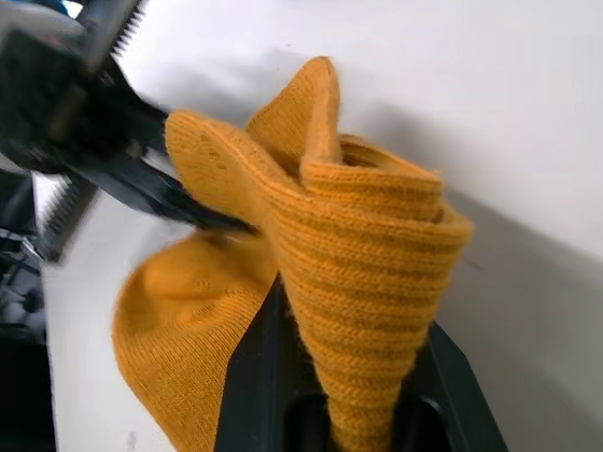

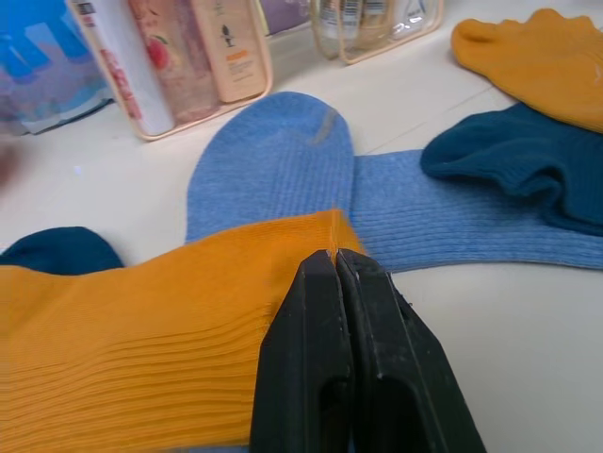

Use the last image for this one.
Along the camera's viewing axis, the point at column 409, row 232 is 0.146 m out.
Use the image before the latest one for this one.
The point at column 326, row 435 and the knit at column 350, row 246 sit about 0.028 m from each other.
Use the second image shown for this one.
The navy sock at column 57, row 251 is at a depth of 0.174 m.
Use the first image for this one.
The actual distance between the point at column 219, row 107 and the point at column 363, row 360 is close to 0.178 m.
